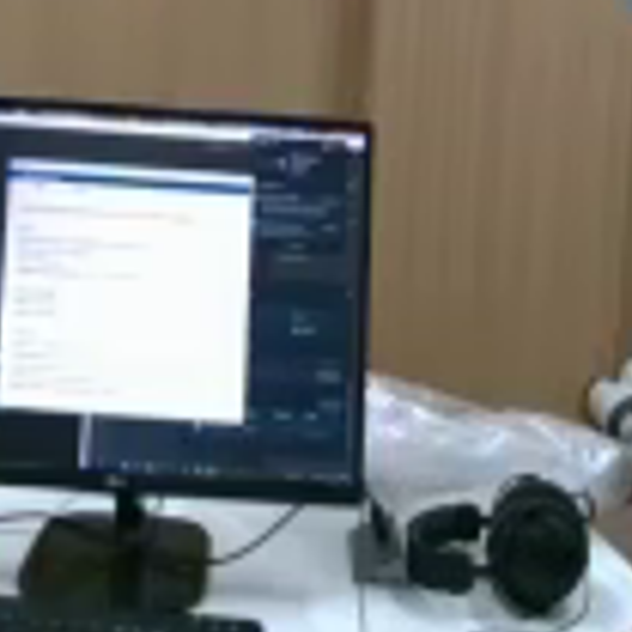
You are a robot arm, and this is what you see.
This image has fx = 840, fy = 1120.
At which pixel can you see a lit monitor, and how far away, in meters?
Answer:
x=124, y=300, 0.93 m
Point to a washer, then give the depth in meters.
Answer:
I can't spot any washer.
